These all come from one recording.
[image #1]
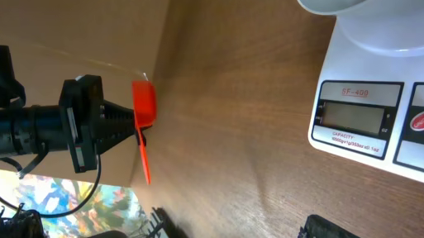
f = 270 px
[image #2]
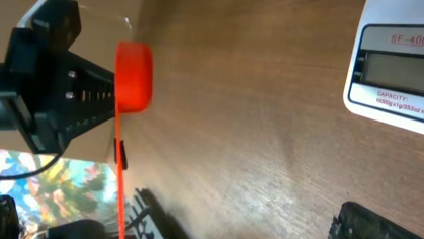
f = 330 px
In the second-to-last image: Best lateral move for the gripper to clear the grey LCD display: left.
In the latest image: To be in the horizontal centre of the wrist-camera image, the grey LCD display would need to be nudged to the left.
